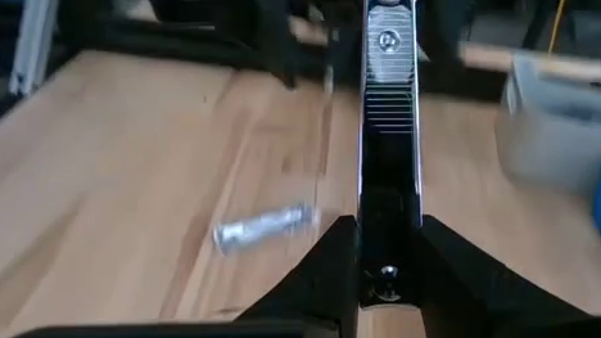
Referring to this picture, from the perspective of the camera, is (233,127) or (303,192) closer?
(303,192)

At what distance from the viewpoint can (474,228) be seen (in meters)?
0.356

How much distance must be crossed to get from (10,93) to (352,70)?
0.371 metres

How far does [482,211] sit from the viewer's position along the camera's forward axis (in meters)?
0.372

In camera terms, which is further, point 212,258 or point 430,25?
point 212,258

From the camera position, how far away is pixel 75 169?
386mm

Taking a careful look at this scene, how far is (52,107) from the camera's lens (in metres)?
0.451

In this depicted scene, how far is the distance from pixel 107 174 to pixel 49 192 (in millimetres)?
44

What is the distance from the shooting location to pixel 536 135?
368mm

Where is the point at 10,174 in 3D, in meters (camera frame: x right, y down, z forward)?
(-0.240, 0.004, 0.376)

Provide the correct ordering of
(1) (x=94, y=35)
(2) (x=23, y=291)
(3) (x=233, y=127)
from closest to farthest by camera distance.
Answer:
1. (2) (x=23, y=291)
2. (3) (x=233, y=127)
3. (1) (x=94, y=35)

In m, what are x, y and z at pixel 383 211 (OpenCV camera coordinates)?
(0.019, 0.010, 0.094)

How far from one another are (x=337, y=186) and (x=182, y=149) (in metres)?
0.152

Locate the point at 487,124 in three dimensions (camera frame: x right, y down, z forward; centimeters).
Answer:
(22.7, -5.5, 48.3)

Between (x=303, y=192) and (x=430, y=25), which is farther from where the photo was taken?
(x=303, y=192)

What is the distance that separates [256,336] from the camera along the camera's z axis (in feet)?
0.116

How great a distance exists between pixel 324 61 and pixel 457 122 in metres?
0.183

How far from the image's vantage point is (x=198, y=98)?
483mm

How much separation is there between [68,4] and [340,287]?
55.4 cm

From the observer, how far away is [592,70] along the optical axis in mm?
625

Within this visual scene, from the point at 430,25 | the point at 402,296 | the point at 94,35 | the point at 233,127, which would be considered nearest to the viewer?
the point at 402,296

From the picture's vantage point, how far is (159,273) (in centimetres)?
31.0

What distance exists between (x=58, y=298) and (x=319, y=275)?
28.1 cm
